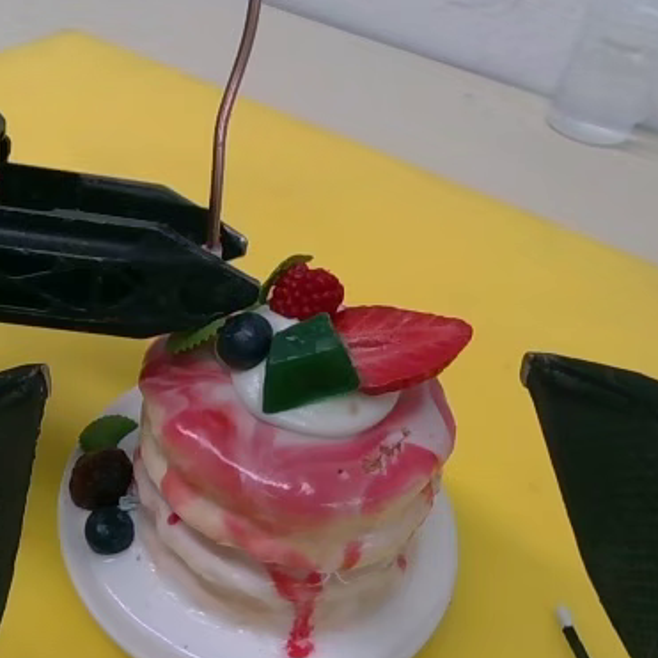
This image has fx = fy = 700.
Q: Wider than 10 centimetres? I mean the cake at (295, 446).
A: No
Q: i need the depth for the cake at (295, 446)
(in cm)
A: ~16.3 centimetres
